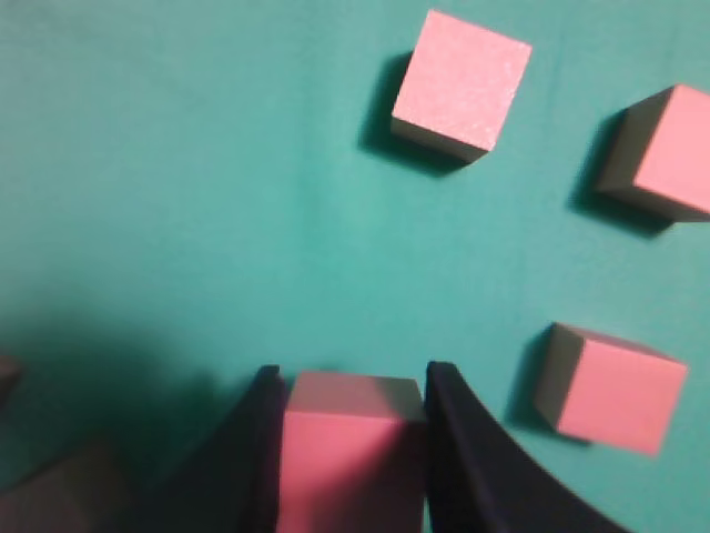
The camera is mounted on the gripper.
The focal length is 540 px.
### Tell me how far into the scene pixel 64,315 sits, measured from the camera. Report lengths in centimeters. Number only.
19

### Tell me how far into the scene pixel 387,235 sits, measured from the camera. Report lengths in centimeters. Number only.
18

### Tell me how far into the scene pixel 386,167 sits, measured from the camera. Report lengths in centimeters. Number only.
18

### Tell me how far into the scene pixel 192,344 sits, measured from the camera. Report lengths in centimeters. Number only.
19

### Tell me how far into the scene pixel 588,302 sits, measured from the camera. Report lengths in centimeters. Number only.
18

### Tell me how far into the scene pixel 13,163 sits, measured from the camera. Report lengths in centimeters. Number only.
19

